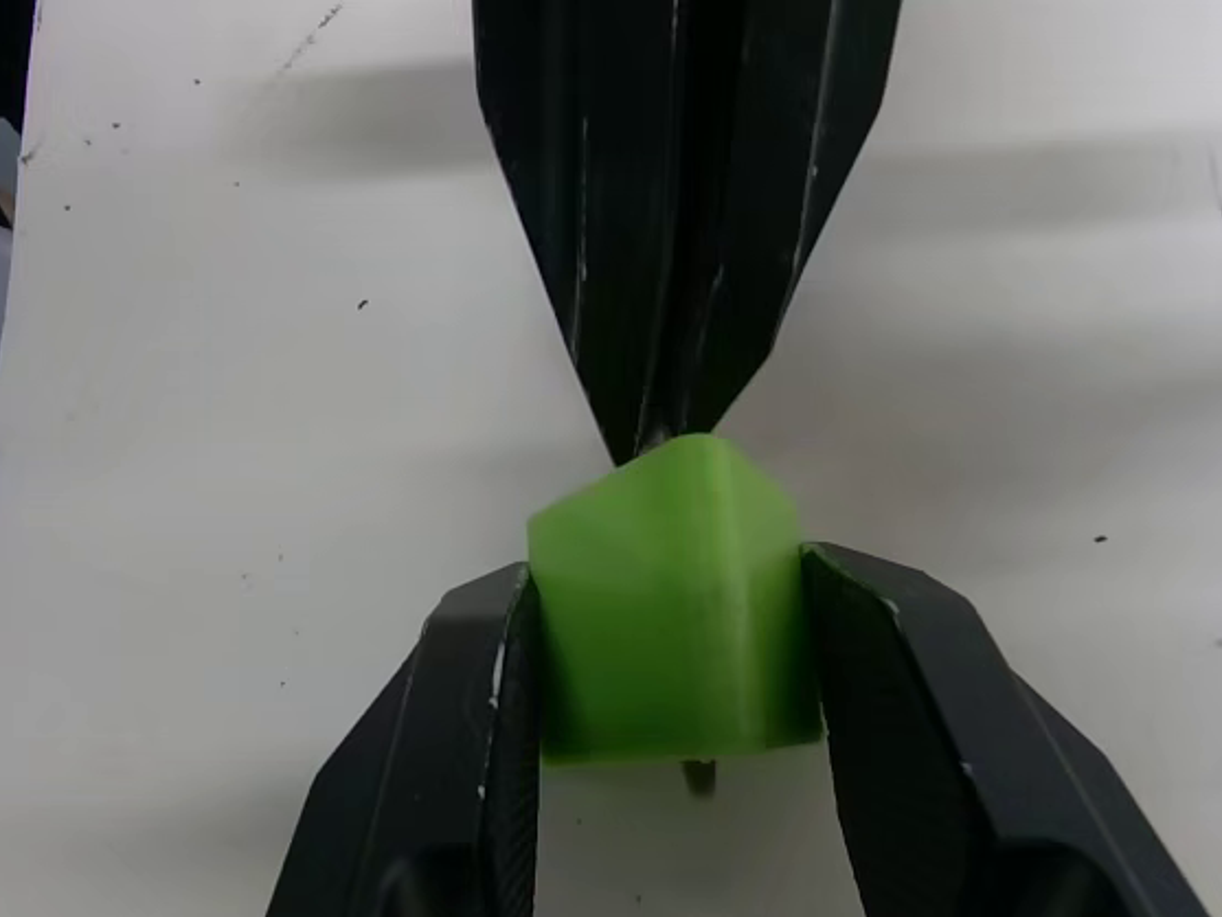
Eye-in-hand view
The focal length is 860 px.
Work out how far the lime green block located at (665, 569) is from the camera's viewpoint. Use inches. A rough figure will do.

3 in

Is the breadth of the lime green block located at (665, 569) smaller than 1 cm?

no

